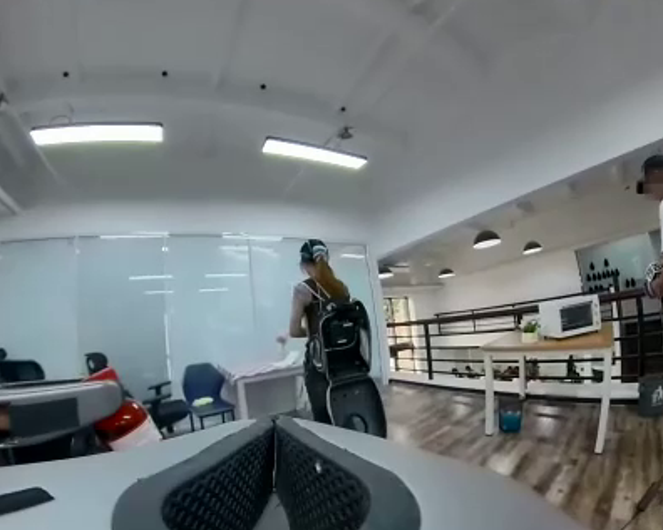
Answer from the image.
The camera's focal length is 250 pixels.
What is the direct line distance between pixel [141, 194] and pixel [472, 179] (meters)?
That's roughly 4.060 meters.
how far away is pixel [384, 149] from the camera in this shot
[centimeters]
Around 369.4 centimeters.
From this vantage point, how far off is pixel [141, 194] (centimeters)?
Its depth is about 258.5 centimeters.
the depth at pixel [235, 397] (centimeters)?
Maybe 199.4 centimeters.
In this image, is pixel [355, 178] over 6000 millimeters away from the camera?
No.
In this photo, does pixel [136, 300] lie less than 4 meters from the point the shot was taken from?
Yes.
